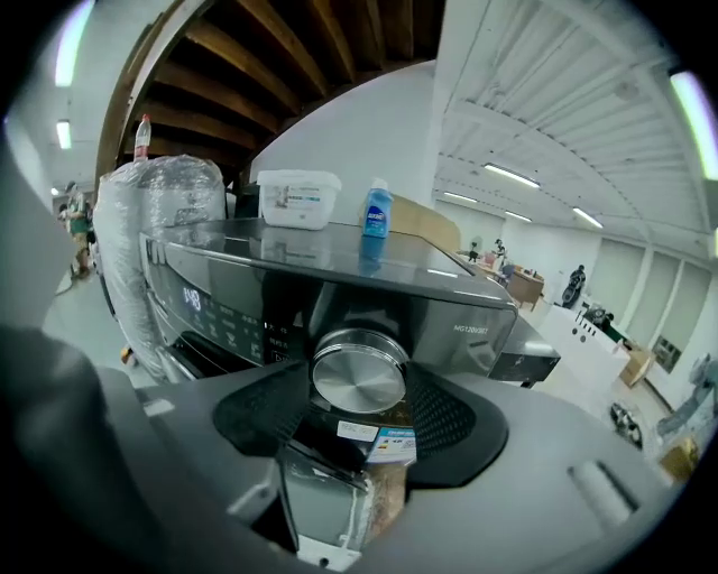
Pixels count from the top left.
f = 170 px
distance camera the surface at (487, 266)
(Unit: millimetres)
approx. 4250 millimetres
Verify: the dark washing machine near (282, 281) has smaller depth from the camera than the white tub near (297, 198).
yep
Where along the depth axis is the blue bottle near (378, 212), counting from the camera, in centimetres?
approx. 31.1 centimetres
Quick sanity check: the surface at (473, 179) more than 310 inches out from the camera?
nope
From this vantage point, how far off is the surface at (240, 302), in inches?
approx. 4.4 inches
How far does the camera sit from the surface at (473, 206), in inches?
approx. 174.1 inches
